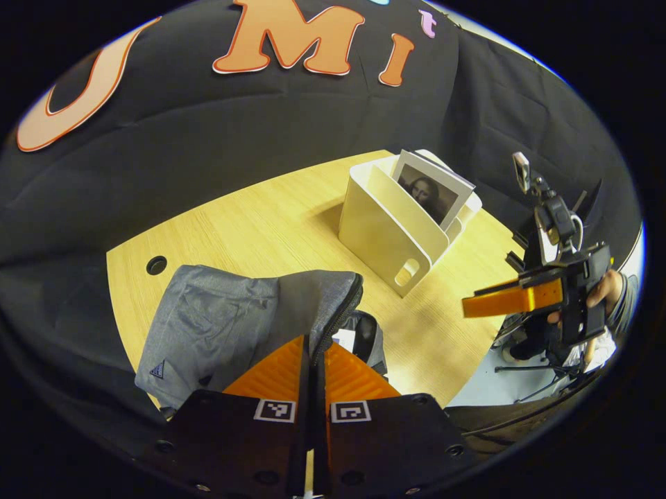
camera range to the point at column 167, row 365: 9.3 inches
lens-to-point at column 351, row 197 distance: 16.7 inches
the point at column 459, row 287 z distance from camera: 19.5 inches
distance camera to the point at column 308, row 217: 22.2 inches
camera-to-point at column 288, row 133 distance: 21.3 inches
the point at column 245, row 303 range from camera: 13.9 inches
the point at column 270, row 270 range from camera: 17.4 inches
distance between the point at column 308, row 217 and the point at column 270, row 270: 7.9 inches
